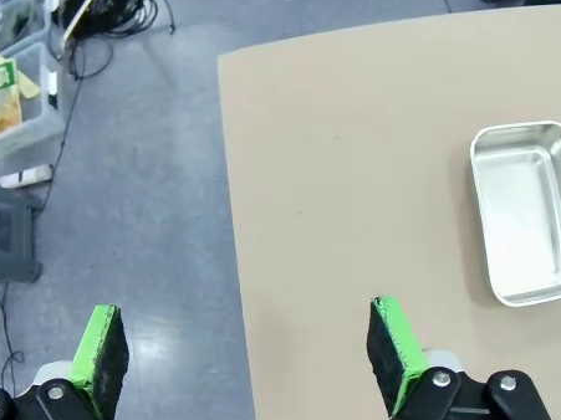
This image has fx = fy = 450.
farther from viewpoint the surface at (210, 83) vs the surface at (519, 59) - the surface at (210, 83)
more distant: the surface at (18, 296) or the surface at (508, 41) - the surface at (18, 296)
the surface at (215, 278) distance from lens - 1.4 m
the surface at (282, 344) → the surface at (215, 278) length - 0.9 m
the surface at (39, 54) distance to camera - 1.5 m
